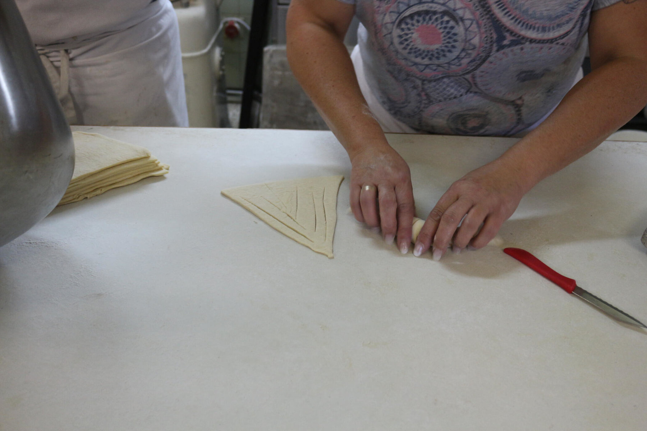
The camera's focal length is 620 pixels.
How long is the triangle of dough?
about 17.3 cm

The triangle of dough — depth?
about 90.0 cm

